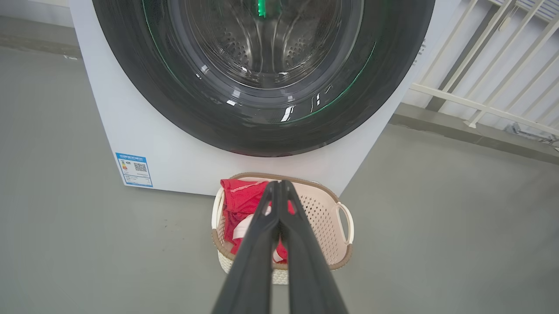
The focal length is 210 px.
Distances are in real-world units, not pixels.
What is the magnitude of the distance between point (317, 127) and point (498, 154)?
75.26 inches

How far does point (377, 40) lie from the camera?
0.337 m

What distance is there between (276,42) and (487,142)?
194.7cm

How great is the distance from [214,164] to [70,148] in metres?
0.517

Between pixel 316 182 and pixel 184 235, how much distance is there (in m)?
0.378

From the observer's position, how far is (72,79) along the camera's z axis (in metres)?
0.920

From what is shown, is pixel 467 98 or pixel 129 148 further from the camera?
pixel 467 98

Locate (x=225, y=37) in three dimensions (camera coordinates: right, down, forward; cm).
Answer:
(-10.5, -24.2, 38.4)

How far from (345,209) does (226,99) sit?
1.209 feet

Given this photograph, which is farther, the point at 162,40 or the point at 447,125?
the point at 447,125

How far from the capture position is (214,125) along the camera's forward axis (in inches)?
16.44

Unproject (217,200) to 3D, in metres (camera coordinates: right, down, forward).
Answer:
(-0.134, 0.067, 0.439)

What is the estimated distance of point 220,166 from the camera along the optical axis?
54.2 cm

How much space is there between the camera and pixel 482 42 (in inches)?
50.13

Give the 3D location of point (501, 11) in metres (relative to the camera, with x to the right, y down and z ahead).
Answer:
(1.287, -0.927, 1.154)

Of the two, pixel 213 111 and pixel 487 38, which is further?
pixel 487 38

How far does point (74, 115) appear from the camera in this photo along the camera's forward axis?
749 millimetres

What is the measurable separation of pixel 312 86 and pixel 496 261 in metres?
0.923

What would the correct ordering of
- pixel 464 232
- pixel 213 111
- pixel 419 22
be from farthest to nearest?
pixel 464 232, pixel 213 111, pixel 419 22

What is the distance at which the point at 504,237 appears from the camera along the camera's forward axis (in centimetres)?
84.6

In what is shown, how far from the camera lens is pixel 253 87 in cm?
44.1

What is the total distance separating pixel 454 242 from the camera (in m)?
0.754

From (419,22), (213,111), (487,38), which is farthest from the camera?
(487,38)
